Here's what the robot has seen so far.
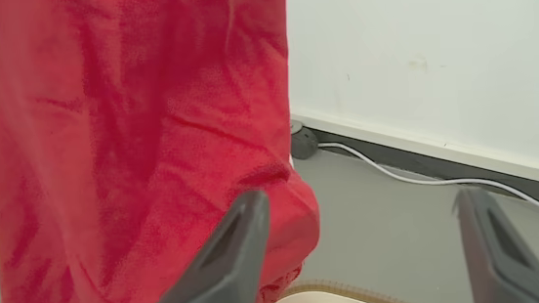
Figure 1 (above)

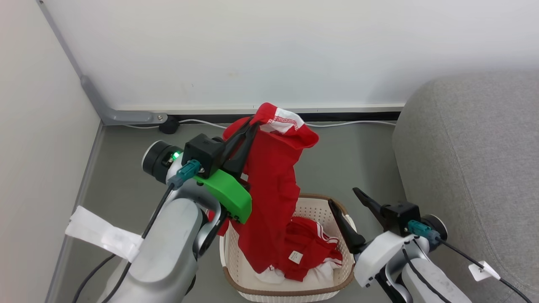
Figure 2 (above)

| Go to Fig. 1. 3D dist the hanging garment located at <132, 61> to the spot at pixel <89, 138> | 2.5 centimetres |
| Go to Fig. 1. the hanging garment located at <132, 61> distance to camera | 14.5 centimetres |
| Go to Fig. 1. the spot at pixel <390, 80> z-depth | 69.9 centimetres |
